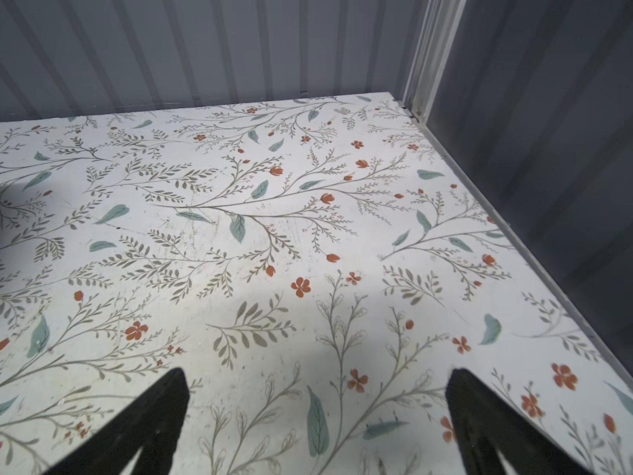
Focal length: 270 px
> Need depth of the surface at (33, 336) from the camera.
200 mm
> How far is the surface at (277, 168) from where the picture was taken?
325 mm
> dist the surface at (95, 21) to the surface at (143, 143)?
138 mm
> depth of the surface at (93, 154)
334 mm
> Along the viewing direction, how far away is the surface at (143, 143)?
350 mm
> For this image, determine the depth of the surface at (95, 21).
322 mm
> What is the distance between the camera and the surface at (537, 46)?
270 mm
